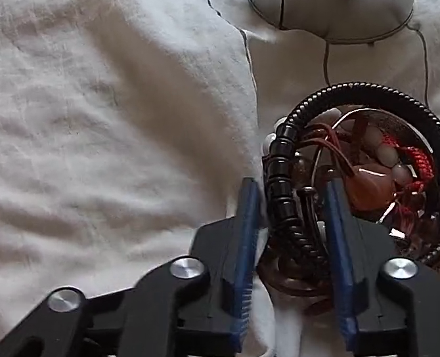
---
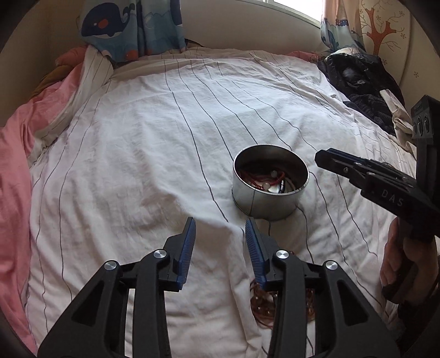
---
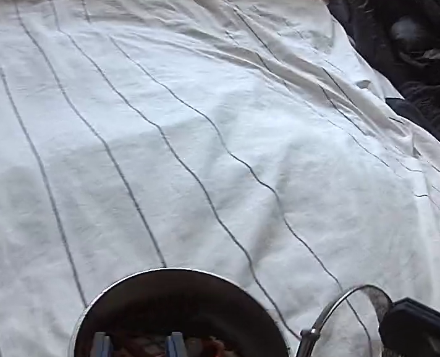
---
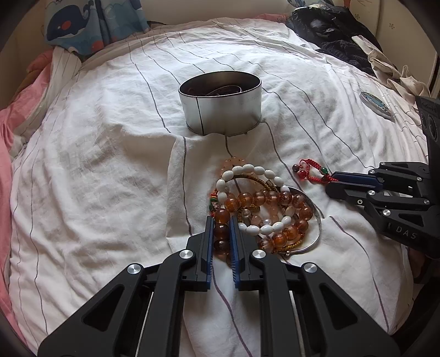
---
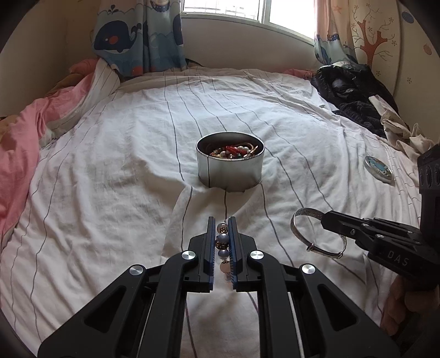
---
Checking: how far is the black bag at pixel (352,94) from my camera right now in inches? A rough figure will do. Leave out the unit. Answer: 21
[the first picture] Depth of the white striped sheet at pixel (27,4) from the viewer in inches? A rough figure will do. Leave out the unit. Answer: 7
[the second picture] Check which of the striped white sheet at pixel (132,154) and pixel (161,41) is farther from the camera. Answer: pixel (161,41)
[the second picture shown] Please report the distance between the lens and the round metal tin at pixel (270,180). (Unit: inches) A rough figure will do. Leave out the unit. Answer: 9
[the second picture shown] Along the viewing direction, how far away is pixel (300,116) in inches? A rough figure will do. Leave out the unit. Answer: 14
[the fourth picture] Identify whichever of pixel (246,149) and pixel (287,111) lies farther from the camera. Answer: pixel (287,111)
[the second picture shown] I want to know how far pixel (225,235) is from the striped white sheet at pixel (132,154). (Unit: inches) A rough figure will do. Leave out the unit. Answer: 7
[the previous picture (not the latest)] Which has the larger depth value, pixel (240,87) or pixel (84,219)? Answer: pixel (240,87)
